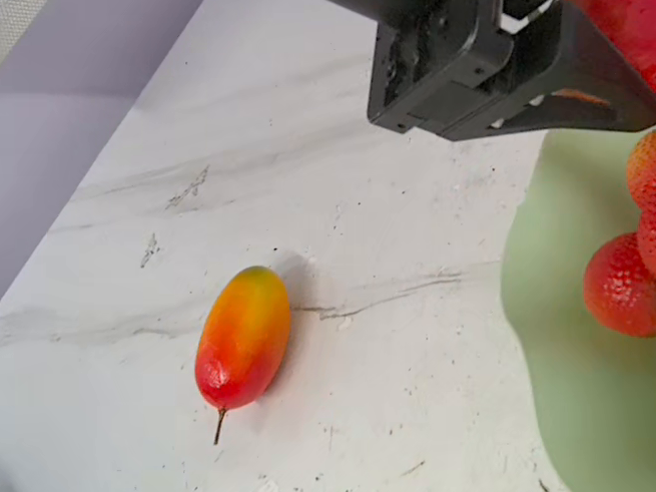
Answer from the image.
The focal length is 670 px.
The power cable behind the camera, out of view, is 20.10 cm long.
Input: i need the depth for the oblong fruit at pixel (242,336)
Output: Roughly 38.4 centimeters
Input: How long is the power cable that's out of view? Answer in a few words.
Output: 20.10 cm
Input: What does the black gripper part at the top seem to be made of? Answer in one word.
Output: Plastic
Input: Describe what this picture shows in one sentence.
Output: A red, orange and yellow oblong fruit lies on a white marble-patterned surface, with a black gripper part above it and round, bumpy red fruits on a pale green dish at the right.
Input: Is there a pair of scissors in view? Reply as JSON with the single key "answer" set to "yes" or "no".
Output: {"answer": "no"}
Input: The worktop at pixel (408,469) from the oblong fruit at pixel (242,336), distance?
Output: Roughly 11.6 centimeters
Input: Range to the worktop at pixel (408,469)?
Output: Roughly 32.7 centimeters
